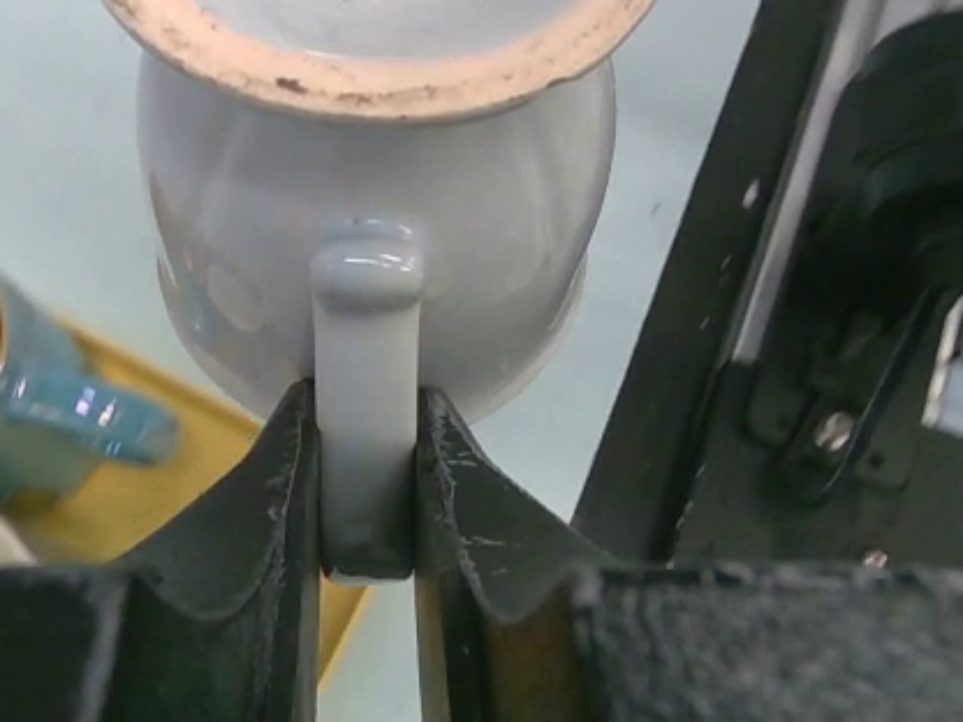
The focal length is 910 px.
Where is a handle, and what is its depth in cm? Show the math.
Pixel: (366, 278)
Opposite edges: (315, 408), (415, 408)
Size in pixels = 415 - 315 = 100 px
True size ≈ 1.3 cm
Depth = focal length * true size / size in pixels = 910 * 1.3 / 100 = 11.8 cm
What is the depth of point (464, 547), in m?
0.084
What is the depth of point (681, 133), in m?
0.444
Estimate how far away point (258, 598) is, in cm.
7.0
